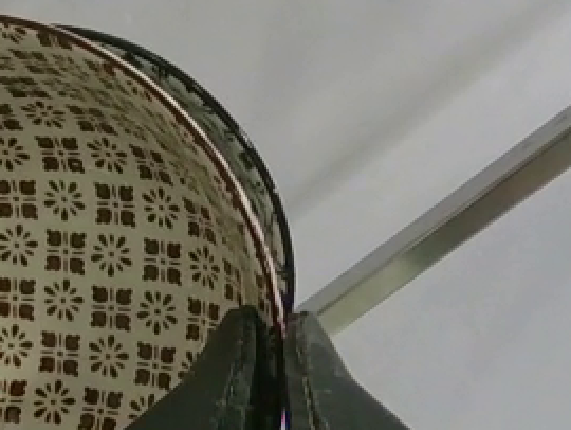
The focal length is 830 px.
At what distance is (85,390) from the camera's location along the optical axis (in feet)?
0.61

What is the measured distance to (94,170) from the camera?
0.18 m

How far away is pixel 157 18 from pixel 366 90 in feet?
0.34

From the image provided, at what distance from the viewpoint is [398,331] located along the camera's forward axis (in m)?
0.43

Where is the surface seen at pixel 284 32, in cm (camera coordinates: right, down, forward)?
(-0.1, -8.4, 38.4)

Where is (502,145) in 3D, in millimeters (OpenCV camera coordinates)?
(100, -32, 385)

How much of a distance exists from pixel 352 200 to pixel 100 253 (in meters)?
0.24

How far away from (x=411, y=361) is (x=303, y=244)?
0.09 meters

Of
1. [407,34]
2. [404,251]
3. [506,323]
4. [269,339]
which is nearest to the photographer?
[269,339]

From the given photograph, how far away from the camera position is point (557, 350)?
0.42 metres

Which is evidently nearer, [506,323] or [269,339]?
[269,339]

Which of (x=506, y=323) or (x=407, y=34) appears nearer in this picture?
(x=407, y=34)

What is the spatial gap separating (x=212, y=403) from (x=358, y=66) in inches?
12.00

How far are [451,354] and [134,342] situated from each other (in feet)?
0.91

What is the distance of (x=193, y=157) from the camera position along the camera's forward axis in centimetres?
14.6

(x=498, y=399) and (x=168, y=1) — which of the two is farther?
(x=498, y=399)

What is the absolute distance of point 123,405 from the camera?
184mm

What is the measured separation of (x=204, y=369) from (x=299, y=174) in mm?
305

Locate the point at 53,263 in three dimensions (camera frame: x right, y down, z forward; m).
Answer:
(-0.053, 0.011, 0.189)

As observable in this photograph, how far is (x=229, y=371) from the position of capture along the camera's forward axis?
108 millimetres

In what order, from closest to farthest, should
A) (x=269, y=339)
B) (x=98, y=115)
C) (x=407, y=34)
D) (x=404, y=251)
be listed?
(x=269, y=339) < (x=98, y=115) < (x=404, y=251) < (x=407, y=34)

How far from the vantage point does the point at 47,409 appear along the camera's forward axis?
0.604 feet

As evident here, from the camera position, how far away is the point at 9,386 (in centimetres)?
18.5
